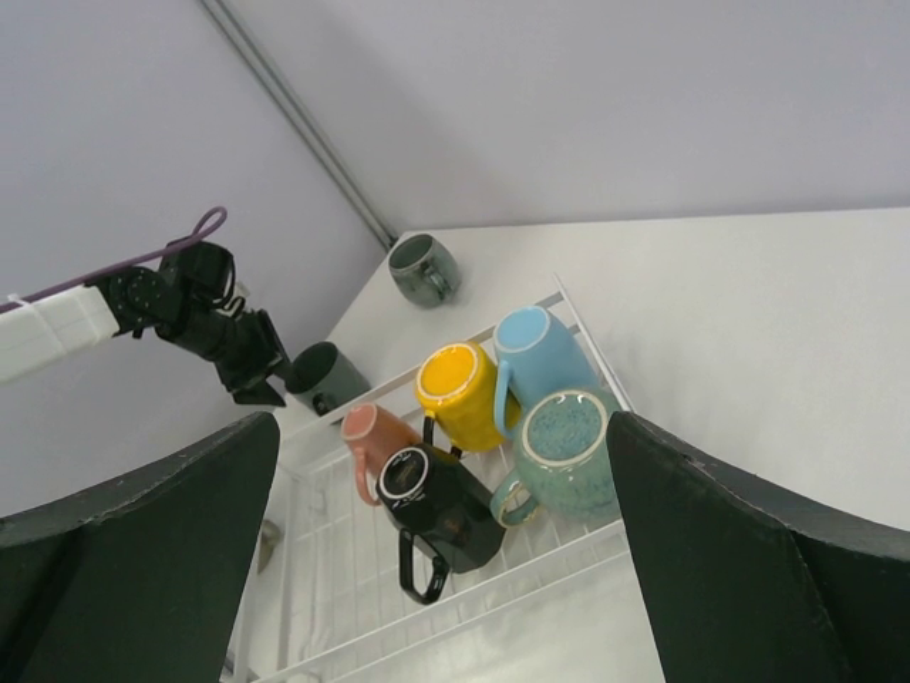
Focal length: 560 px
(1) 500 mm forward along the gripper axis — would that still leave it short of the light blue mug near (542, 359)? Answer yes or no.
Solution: No.
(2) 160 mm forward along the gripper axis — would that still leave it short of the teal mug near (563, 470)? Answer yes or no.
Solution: No.
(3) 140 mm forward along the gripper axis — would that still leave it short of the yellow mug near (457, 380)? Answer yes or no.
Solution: Yes.
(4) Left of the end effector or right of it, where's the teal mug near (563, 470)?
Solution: right
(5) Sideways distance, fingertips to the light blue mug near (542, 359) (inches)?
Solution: 3.3 right
